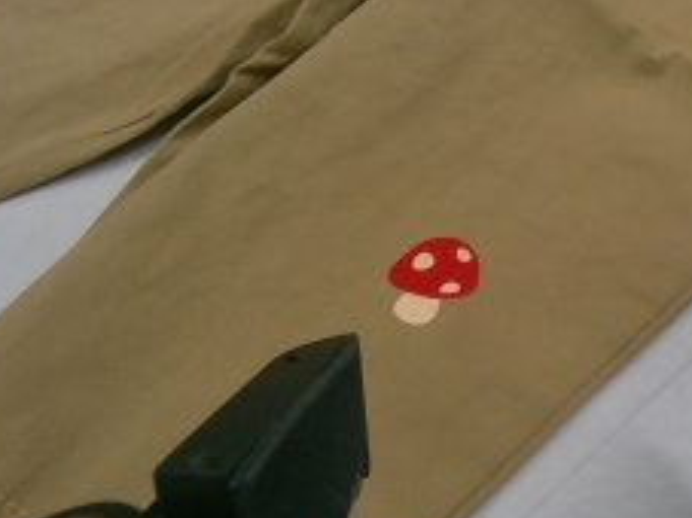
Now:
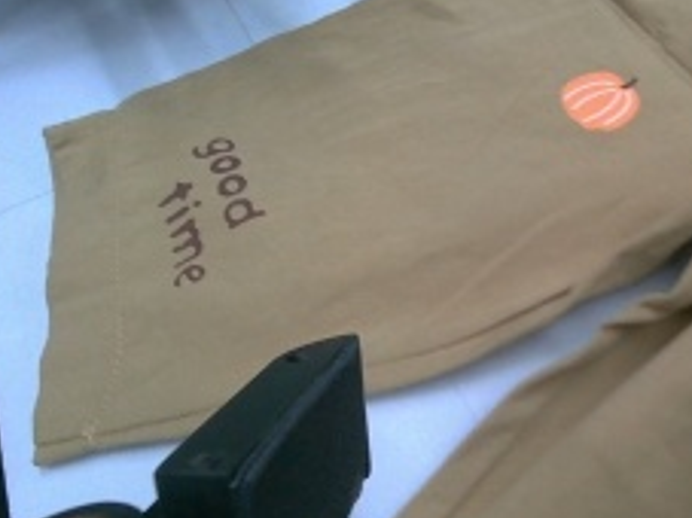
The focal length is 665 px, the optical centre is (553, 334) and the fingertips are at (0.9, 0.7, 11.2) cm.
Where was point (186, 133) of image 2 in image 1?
out of view
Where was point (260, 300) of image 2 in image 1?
out of view
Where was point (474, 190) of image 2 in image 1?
[154, 19]
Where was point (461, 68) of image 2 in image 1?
out of view
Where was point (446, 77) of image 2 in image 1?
out of view
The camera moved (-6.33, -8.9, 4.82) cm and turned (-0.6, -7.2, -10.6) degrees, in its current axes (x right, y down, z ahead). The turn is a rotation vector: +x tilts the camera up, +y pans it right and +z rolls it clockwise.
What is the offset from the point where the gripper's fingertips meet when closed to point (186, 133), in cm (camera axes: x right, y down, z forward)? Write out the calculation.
Match in image 1: out of view, so can't triangulate
Depth by eye: about 22.7 cm
Right of the camera = (x - centre x) * depth / focal length = (186 - 553) * 22.7 / 665 = -12.5 cm
Down from the camera = (y - centre y) * depth / focal length = (133 - 334) * 22.7 / 665 = -6.9 cm
Offset = (right, down, depth) - fingertips = (-12.5, -6.9, 22.7) - (0.9, 0.7, 11.2) = (-13.4, -7.6, 11.5) cm
Between the fingers? no
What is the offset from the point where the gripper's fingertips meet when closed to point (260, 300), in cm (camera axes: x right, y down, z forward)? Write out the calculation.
Match in image 1: out of view, so can't triangulate
Depth by eye: about 19.1 cm
Right of the camera = (x - centre x) * depth / focal length = (260 - 553) * 19.1 / 665 = -8.4 cm
Down from the camera = (y - centre y) * depth / focal length = (300 - 334) * 19.1 / 665 = -1.0 cm
Offset = (right, down, depth) - fingertips = (-8.4, -1.0, 19.1) - (0.9, 0.7, 11.2) = (-9.3, -1.7, 7.9) cm
Between the fingers? no
